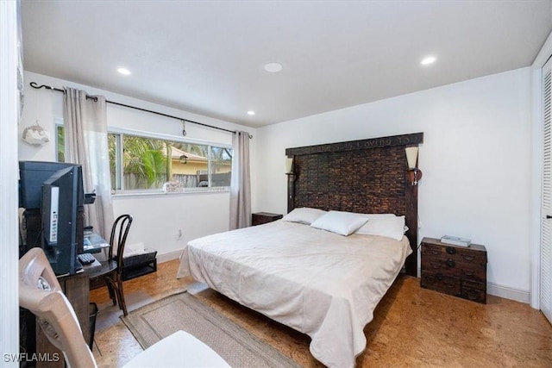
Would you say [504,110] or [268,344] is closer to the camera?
[268,344]

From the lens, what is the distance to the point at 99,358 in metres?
1.62

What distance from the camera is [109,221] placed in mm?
2807

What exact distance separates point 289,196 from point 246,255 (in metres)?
2.20

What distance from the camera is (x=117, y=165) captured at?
320 cm

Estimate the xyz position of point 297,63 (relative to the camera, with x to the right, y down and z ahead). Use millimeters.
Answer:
(203, -1162, 2221)

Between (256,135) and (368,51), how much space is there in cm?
318

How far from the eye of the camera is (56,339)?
0.73 metres

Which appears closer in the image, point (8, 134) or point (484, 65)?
point (8, 134)

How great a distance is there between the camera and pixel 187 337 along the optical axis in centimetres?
121

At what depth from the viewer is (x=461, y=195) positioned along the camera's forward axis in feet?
8.84

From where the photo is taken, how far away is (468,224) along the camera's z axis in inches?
105

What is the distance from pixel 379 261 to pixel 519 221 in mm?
1664

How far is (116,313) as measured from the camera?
7.12 ft

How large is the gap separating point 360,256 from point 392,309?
2.22 feet

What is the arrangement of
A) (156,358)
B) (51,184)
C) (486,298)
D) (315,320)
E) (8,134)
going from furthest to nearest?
(486,298), (315,320), (51,184), (156,358), (8,134)

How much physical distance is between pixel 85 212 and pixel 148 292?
1158mm

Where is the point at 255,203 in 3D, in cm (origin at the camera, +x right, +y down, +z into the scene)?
(-43, 42, 494)

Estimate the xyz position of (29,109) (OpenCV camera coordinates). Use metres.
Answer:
(-2.55, -0.78, 2.39)

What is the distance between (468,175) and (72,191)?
366 centimetres

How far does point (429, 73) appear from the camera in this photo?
2.46 m

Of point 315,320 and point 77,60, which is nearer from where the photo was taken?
point 315,320

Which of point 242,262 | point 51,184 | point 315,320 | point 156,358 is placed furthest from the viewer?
point 242,262
